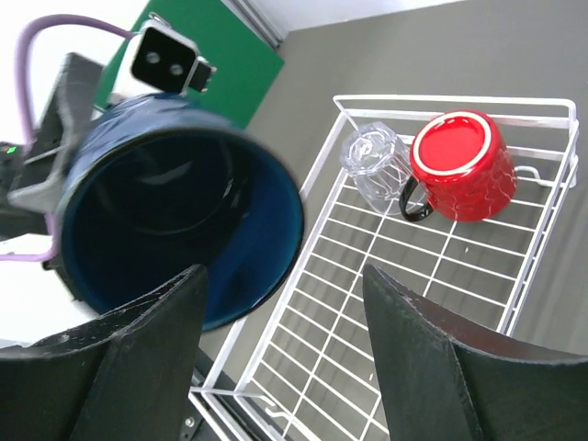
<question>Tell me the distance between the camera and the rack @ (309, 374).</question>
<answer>0.471 m</answer>
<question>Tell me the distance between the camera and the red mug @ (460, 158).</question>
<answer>0.325 m</answer>
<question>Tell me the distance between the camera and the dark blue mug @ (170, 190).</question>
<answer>0.189 m</answer>
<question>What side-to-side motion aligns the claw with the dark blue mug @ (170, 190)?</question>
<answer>left: 0.061 m</answer>
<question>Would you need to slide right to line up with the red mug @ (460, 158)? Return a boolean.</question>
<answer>true</answer>
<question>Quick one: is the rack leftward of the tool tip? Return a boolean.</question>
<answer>false</answer>
